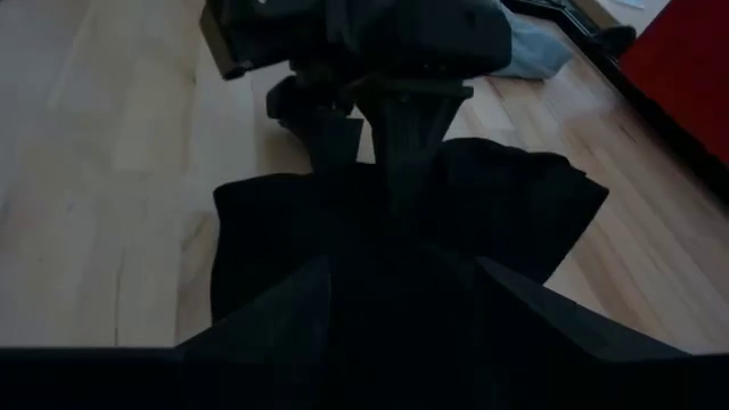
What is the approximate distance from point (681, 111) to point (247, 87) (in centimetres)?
47.9

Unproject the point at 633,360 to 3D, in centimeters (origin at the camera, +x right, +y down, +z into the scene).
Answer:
(3.7, 2.1, 5.1)

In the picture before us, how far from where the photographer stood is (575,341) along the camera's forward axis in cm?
6.1

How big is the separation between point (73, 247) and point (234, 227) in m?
0.084

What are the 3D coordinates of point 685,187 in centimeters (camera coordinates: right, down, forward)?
(36.9, -2.3, 42.4)

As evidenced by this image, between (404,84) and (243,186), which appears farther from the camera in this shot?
(243,186)

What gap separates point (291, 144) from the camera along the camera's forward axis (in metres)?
0.292

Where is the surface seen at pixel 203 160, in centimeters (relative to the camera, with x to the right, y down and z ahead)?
(-11.5, -3.3, 25.9)

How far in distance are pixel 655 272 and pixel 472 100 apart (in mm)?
238

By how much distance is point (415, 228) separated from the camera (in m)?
0.248

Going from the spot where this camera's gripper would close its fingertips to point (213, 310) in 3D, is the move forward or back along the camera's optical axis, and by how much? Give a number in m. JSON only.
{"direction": "forward", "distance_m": 0.092}

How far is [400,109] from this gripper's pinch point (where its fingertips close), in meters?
0.103

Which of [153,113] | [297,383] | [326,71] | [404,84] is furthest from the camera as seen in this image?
[153,113]

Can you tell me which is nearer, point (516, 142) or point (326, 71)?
point (326, 71)

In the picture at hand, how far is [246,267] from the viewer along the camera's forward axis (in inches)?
8.52

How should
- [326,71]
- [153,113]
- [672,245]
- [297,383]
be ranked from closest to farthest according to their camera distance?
1. [297,383]
2. [326,71]
3. [153,113]
4. [672,245]

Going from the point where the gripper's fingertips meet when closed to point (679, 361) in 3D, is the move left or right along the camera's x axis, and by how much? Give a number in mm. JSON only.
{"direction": "right", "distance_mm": 27}

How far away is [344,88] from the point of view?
0.223 meters

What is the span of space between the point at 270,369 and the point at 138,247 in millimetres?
190

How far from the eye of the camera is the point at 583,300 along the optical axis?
279 millimetres

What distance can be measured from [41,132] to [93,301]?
130 millimetres

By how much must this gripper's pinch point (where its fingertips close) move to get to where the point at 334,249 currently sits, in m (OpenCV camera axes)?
(-0.030, 0.008, 0.118)

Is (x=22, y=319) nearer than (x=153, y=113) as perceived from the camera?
Yes

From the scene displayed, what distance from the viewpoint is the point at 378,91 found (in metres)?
0.174

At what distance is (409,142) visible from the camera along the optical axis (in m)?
0.201

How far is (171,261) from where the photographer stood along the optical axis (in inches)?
8.31

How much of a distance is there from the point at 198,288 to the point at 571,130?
1.390ft
